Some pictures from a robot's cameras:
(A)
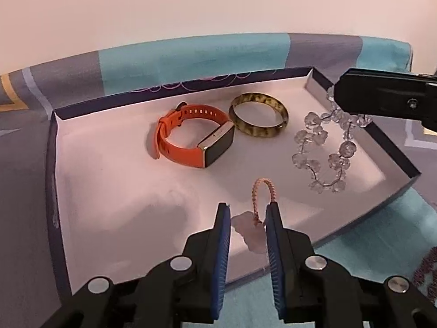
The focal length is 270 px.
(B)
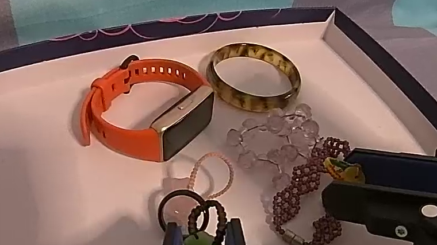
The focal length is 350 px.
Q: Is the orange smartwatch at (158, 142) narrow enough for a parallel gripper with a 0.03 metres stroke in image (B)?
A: No
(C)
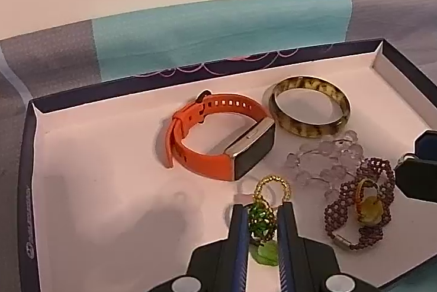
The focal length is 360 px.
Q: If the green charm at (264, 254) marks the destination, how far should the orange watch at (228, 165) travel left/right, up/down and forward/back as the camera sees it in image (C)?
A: Right by 0.021 metres / down by 0.043 metres / back by 0.029 metres
